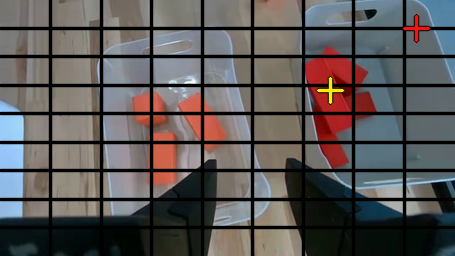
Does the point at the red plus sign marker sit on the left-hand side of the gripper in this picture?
no

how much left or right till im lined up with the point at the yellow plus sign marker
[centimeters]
right 10.5 cm

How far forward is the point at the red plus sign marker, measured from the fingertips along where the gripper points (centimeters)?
18.9 cm

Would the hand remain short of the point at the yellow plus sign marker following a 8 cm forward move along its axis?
yes

